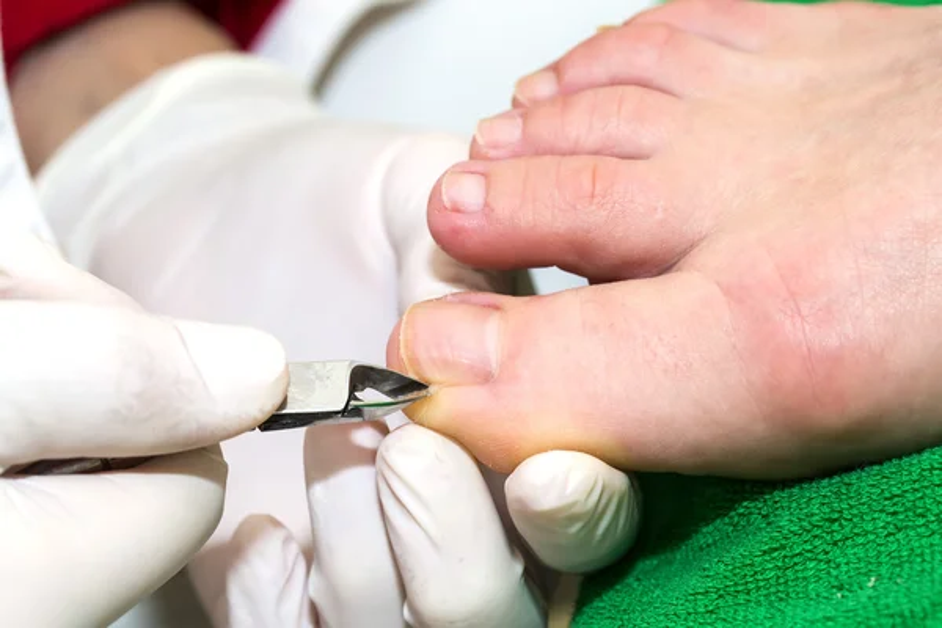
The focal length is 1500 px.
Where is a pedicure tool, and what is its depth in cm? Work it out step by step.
Location: (297, 408)
Edges: (11, 474), (423, 383)
Apparent span = √((423 - 11)² + (474 - 383)²) = 422 px
Physical span ≈ 7.2 cm
Distance from the camera = focal length × physical span / apparent span = 1500 × 7.2 / 422 = 25.6 cm
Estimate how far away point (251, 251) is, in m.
0.331
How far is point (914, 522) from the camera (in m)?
0.250
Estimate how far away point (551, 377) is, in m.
0.268
